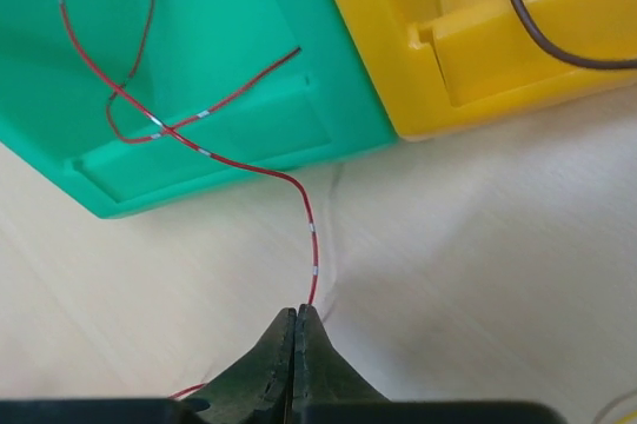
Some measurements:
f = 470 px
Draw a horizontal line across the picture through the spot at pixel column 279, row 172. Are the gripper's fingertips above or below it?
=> below
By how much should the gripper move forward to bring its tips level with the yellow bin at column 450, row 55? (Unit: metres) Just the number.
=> 0.017
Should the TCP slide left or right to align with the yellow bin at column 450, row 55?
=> right
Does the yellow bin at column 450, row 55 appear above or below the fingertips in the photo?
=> above
